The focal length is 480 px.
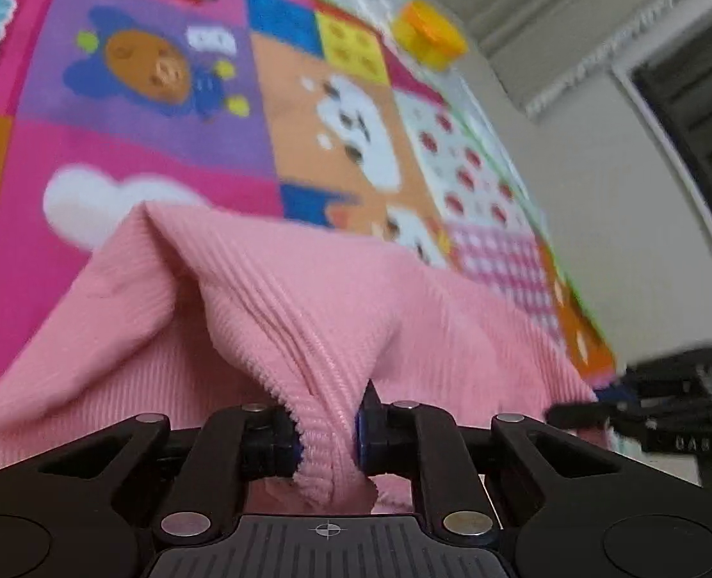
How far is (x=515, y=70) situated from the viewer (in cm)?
147.3

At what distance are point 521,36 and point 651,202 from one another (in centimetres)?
72.3

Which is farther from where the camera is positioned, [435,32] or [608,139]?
[608,139]

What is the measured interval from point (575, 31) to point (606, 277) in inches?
32.31

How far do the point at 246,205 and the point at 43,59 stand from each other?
18.7 cm

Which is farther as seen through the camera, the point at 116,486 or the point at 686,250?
the point at 686,250

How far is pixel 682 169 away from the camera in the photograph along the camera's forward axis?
1.19 meters

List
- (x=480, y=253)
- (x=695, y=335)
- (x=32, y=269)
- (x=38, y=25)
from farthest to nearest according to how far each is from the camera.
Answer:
(x=695, y=335) > (x=480, y=253) > (x=38, y=25) > (x=32, y=269)

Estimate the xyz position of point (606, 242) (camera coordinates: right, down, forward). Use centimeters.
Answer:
(79.2, -13.7, 135.6)

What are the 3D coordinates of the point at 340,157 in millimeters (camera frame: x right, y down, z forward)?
(-13, -118, 418)

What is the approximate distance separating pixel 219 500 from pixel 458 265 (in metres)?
0.42

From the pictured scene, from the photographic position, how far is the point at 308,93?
17.18 inches

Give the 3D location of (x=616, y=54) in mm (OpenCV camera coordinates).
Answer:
(886, -767, 1289)

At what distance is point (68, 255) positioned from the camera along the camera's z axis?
224 mm

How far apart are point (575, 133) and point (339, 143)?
1300 mm

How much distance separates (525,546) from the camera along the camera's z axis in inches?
2.19

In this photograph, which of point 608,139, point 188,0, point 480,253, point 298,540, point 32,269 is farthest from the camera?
point 608,139

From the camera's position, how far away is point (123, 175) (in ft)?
0.87

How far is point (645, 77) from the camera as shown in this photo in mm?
1264

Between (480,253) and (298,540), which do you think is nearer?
(298,540)

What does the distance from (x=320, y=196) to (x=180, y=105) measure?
5.24 inches

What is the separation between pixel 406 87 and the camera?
0.58 metres

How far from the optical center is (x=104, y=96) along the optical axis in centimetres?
27.6
